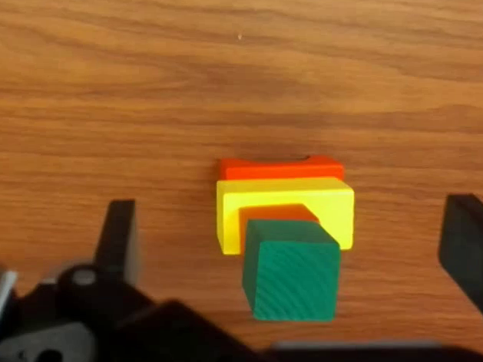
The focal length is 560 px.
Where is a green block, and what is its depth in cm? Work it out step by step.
Position in the image: (290, 278)
Opposite edges: (291, 220), (291, 320)
Apparent span = 320 - 220 = 100 px
Physical span ≈ 4.0 cm
Distance = focal length * physical span / apparent span = 560 * 4.0 / 100 = 22.4 cm
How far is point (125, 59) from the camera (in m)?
0.318
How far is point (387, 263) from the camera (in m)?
0.347
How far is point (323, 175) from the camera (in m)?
0.305
